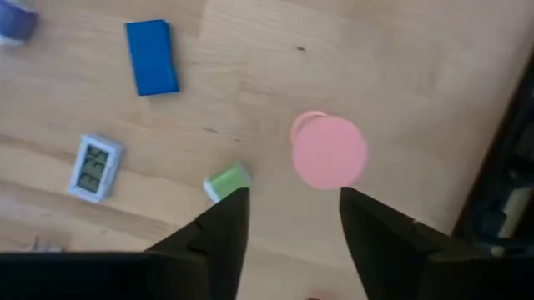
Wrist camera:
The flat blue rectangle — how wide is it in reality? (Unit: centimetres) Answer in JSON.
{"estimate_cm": 3.3}
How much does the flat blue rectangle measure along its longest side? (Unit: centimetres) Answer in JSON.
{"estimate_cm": 5.8}
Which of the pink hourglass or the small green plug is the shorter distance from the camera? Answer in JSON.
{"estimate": "pink hourglass"}
